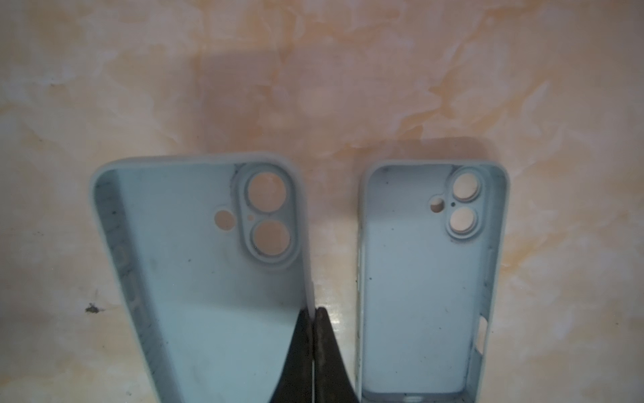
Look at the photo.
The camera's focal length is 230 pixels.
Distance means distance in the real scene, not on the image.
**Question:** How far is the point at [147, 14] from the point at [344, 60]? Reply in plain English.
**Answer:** Best guess: 9.9 cm.

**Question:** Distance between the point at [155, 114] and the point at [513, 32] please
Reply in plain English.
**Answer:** Estimated: 18.6 cm.

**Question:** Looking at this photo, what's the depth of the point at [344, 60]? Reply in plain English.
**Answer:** I'd say 11.4 cm.

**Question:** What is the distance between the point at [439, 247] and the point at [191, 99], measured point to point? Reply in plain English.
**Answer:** That's roughly 15.3 cm.

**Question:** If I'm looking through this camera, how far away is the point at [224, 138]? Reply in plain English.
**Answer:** 12.0 cm, roughly.

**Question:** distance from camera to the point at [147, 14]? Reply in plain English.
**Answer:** Depth: 11.0 cm.

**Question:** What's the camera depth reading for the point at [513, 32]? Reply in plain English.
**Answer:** It's 11.2 cm away.

